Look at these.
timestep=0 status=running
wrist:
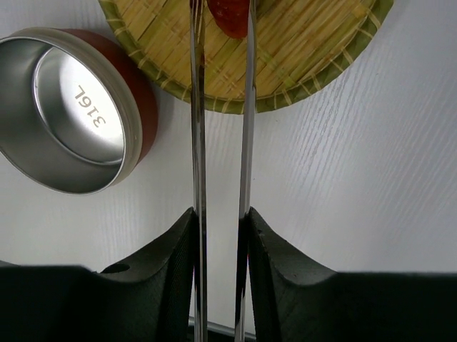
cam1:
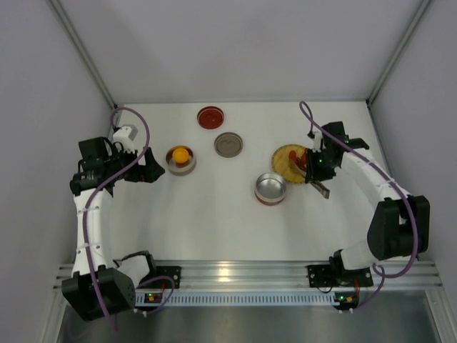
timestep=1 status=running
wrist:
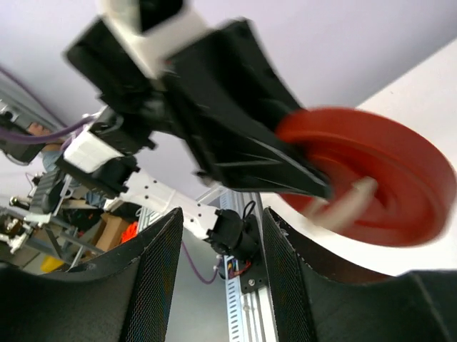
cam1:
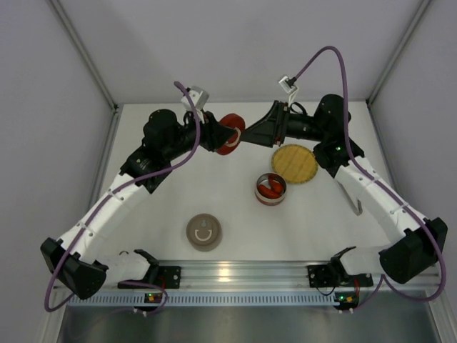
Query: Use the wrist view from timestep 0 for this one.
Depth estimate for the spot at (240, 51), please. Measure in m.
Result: 0.184
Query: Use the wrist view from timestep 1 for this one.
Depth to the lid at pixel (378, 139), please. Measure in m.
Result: 0.128
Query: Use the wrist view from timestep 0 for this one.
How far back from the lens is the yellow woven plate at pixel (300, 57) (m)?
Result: 0.176
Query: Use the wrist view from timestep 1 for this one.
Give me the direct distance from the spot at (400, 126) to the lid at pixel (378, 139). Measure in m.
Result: 0.013
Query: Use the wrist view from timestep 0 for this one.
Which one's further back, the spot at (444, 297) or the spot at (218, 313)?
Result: spot at (218, 313)
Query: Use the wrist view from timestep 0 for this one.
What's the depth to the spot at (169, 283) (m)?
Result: 0.063
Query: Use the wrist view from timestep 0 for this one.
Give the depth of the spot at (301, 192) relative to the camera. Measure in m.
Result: 0.239
